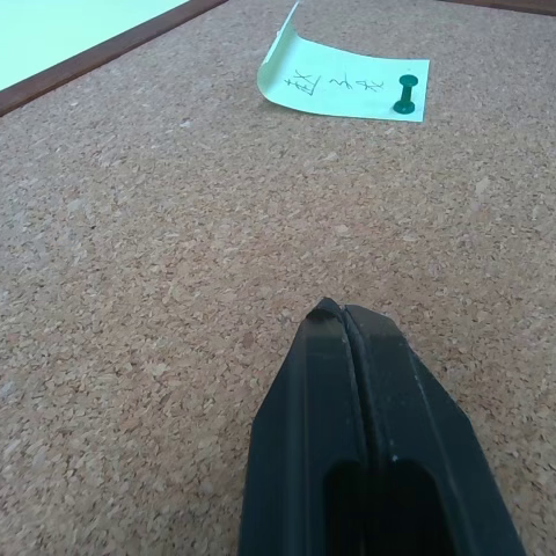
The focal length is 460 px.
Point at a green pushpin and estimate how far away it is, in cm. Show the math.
Position in the image: (405, 96)
Edges: (403, 114), (407, 75)
Apparent span = √((407 - 403)² + (114 - 75)²) = 39 px
Actual span ≈ 1.4 cm
Depth = focal length × actual span / apparent span = 460 × 1.4 / 39 = 16.5 cm
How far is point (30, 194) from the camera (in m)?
0.15
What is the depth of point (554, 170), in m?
0.14
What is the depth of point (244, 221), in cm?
13.5
